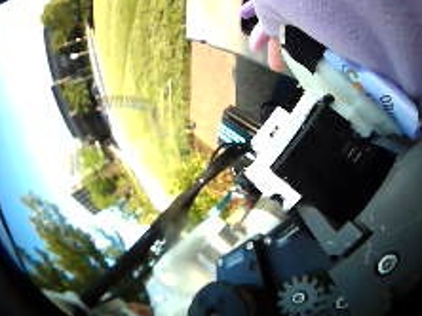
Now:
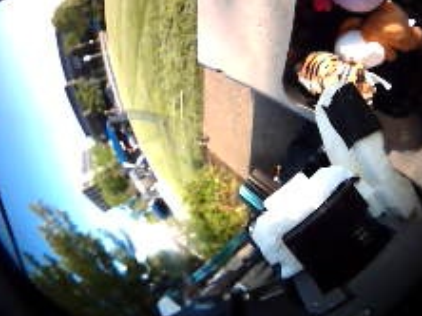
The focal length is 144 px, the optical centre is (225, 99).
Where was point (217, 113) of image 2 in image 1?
[203, 97]
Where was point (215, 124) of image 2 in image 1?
[201, 109]
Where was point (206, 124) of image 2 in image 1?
[192, 110]
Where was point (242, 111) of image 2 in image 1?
[226, 90]
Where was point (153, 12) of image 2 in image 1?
[143, 6]
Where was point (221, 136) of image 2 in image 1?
[207, 120]
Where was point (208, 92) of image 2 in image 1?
[194, 77]
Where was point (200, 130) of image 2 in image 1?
[187, 117]
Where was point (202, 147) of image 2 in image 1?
[189, 135]
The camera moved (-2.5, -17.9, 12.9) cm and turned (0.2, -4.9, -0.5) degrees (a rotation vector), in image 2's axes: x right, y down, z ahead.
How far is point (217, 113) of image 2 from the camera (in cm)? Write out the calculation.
Match in image 1: (203, 97)
Lens distortion: small
Without the rotation = (203, 97) rotated by (-0.2, 4.9, 0.5) degrees = (215, 97)
Disparity in y = 97 - 113 = -16 px
Pixels from centre = 97 - 99 = -2 px
Depth = (focal length * move down - pixels from centre * move ahead) / disparity = (144 * (-17.9) - (-2) * 12.9) / (-16) = (-2577.6 - (-25.8)) / (-16) = -2551.8 / (-16) = 159.5 cm
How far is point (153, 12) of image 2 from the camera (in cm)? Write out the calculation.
Match in image 1: (143, 6)
Lens distortion: too large to triangulate
Estimated depth ~ 189.0 cm
